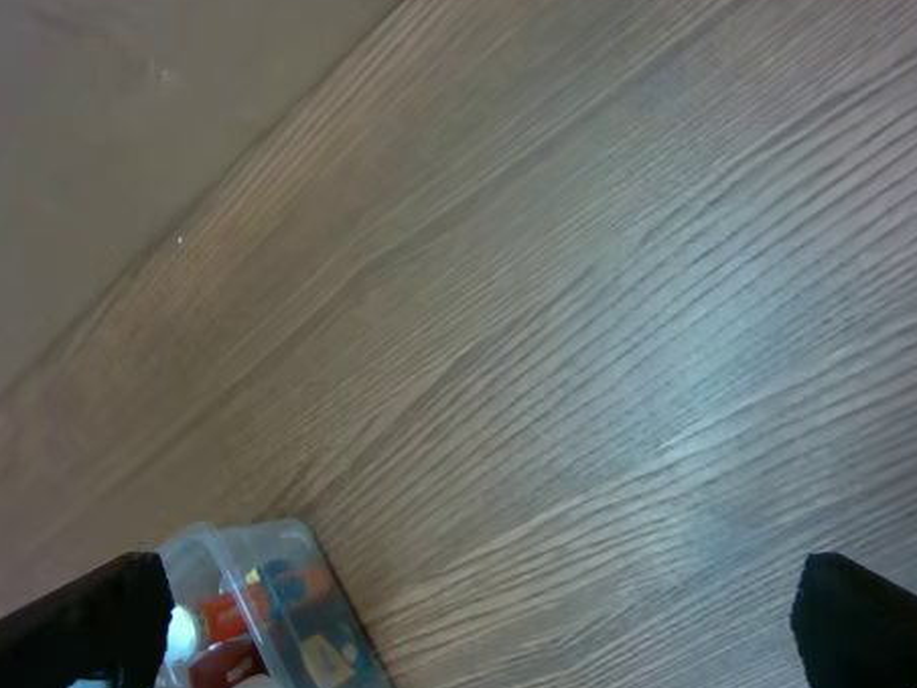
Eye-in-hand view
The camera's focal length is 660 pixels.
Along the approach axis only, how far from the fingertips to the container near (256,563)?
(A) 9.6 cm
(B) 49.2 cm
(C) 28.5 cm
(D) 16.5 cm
C
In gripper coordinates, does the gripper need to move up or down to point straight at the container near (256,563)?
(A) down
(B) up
A
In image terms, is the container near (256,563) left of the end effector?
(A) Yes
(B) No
A
